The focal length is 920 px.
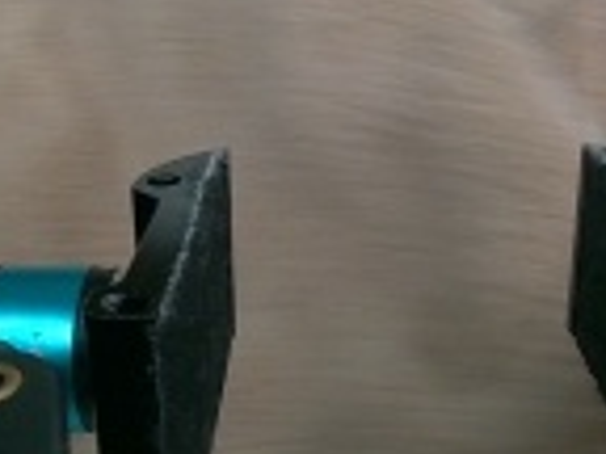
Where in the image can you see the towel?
(263,2)

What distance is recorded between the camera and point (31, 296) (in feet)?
0.268

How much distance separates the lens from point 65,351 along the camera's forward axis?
79 mm

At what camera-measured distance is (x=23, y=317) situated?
8.0cm

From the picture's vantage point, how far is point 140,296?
80mm

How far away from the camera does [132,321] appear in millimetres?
77
